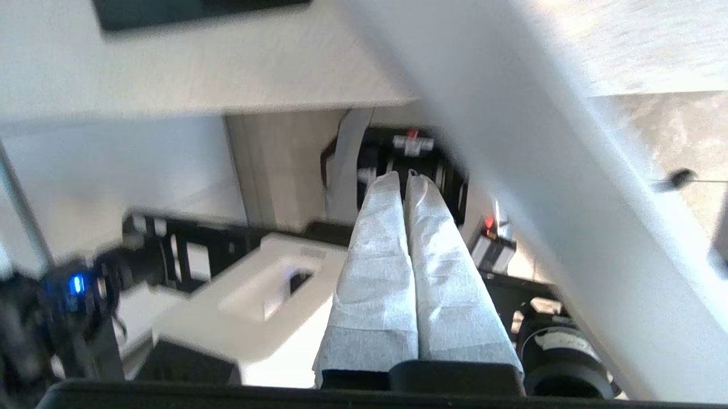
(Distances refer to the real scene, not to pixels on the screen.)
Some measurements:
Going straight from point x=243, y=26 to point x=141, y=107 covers 0.206 meters.
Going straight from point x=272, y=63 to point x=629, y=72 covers 0.338 meters.
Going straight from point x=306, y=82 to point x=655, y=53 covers 0.313 meters.
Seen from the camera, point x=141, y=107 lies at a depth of 0.491 meters.
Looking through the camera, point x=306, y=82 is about 0.395 meters away.
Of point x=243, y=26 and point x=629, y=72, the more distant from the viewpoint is point x=243, y=26.
